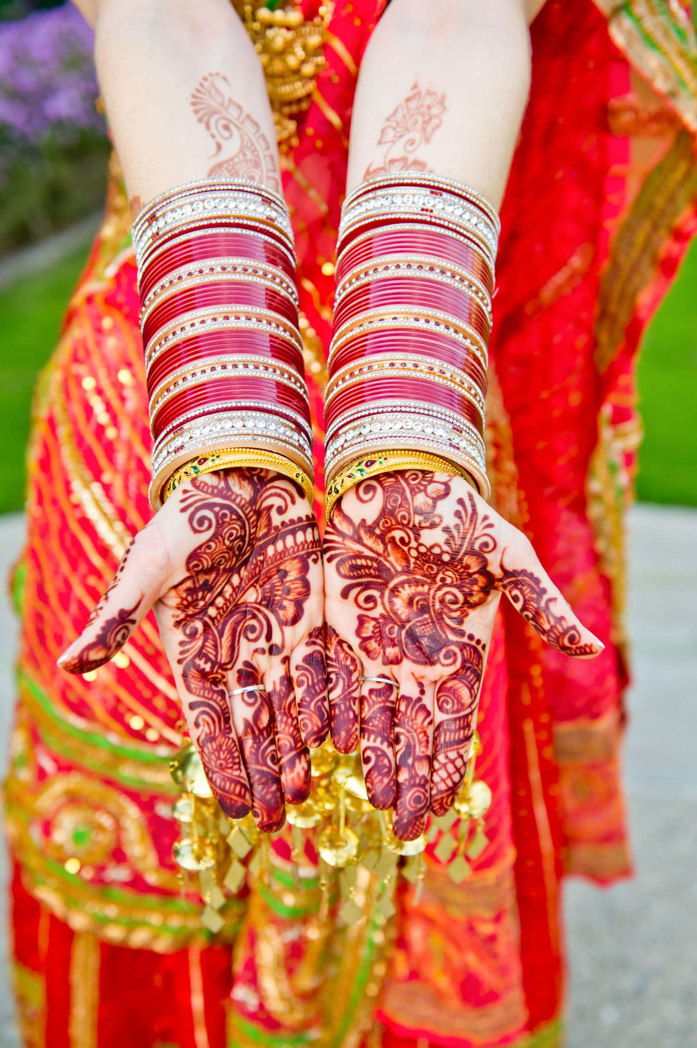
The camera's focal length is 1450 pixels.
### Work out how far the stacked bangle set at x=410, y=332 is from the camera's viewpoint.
65.2 centimetres

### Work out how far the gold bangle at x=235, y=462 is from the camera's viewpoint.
63.2 centimetres

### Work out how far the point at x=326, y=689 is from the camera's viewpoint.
63.5 centimetres

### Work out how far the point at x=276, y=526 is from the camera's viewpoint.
64.7 centimetres

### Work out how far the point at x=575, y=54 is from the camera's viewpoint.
75.2 centimetres

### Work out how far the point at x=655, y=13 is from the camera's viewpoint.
73.5 centimetres

